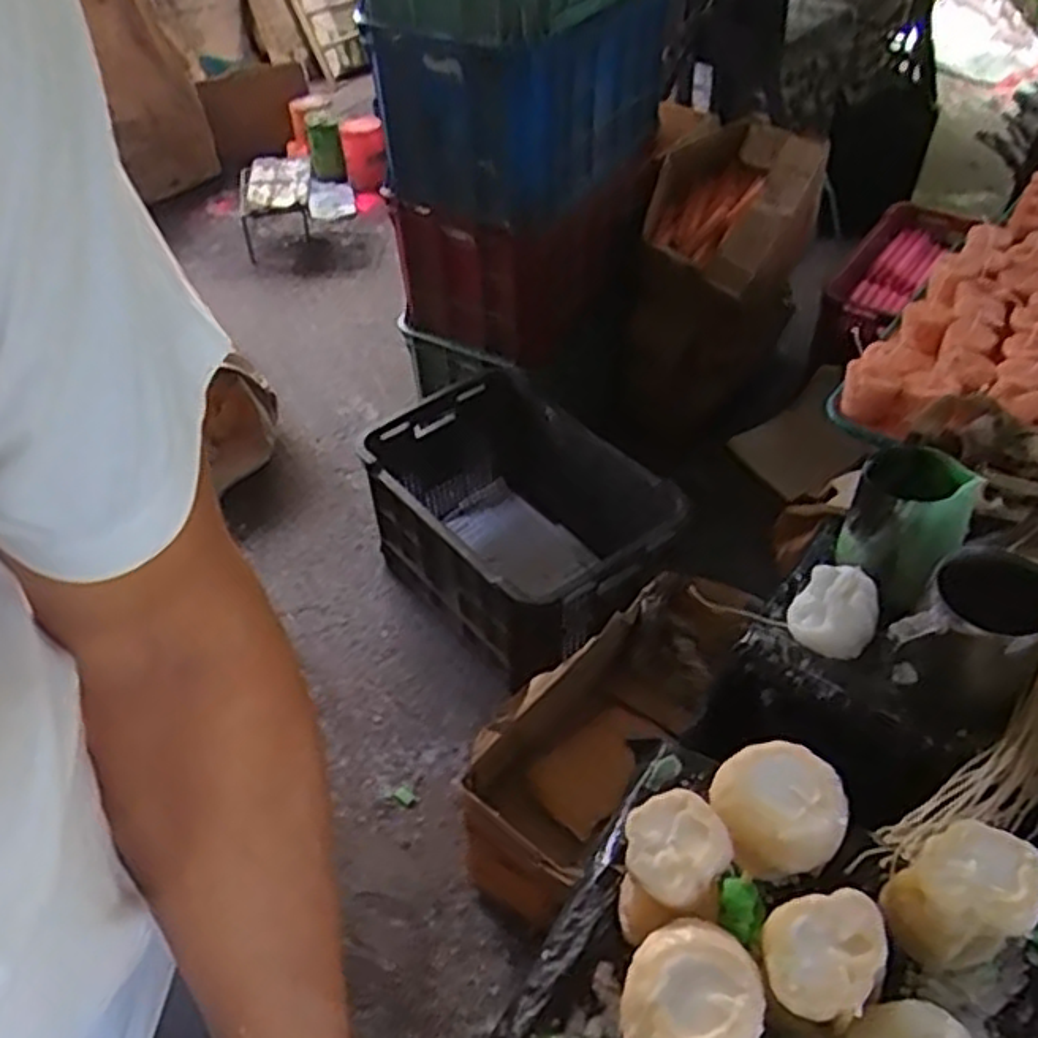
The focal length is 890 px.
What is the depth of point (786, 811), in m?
0.557
